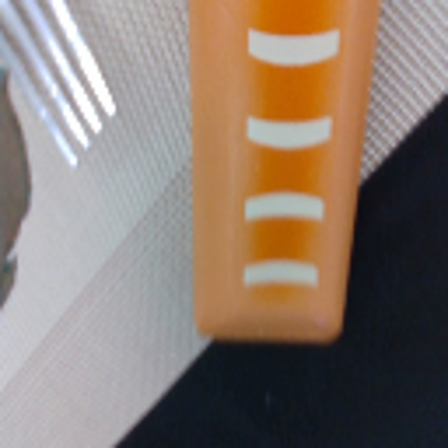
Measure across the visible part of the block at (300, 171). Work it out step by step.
Actual size ≈ 4.6 cm
Opposite edges: (194, 171), (358, 171)
Apparent size = 358 - 194 = 164 px
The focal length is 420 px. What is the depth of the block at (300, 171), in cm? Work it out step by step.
Distance = focal length × actual size / apparent size = 420 × 4.6 / 164 = 11.8 cm
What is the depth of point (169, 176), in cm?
15.1
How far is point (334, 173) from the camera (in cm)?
11.7
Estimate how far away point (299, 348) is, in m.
0.17
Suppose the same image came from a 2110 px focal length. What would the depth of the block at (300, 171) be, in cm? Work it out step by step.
Distance = focal length × actual size / apparent size = 2110 × 4.6 / 164 = 59.2 cm
